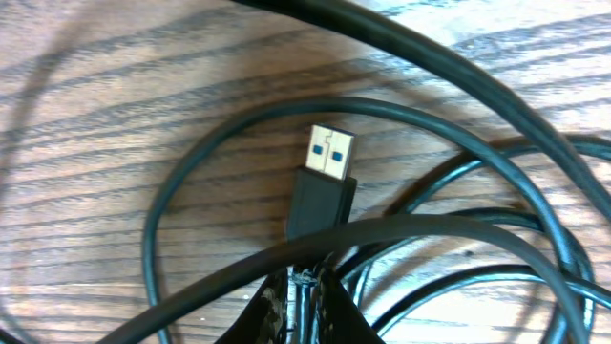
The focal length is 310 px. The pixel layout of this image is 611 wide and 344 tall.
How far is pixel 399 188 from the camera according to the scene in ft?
0.303

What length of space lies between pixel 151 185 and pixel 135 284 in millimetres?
39

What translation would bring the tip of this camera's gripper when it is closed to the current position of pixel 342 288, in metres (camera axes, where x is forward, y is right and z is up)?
(-0.018, 0.010, 0.005)

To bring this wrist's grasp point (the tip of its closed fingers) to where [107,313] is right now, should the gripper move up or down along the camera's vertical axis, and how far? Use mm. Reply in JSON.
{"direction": "down", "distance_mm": 18}

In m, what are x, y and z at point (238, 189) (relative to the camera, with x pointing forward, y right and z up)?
(0.094, -0.021, -0.005)

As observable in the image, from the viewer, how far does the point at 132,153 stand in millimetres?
92

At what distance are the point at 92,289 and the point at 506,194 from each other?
0.142m

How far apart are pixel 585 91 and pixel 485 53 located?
0.096 ft

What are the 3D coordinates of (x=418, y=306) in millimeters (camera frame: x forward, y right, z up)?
(105, 38, -45)

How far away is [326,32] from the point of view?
0.260ft

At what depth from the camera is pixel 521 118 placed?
0.267 feet

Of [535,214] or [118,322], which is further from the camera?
[118,322]

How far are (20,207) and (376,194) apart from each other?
0.114m

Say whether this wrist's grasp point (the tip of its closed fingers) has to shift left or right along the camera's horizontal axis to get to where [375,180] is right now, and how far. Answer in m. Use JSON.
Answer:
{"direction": "right", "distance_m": 0.021}

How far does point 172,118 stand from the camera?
0.289 feet

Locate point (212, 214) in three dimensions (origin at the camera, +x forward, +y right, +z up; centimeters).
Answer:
(9.8, -3.0, -1.3)

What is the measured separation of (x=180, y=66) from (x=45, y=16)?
0.120 feet

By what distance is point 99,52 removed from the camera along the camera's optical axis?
8.3 cm

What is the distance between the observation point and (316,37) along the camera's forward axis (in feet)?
0.262

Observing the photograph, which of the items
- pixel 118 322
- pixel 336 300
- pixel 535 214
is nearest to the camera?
pixel 336 300

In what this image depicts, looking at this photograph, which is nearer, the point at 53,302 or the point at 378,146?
the point at 378,146

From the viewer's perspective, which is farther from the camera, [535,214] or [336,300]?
[535,214]

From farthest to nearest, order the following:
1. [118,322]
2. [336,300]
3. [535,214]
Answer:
[118,322], [535,214], [336,300]

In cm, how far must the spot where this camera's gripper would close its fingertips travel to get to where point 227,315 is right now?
3.6

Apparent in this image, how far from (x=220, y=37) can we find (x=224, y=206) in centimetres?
4.9

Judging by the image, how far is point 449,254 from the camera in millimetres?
99

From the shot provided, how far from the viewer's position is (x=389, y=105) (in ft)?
0.274
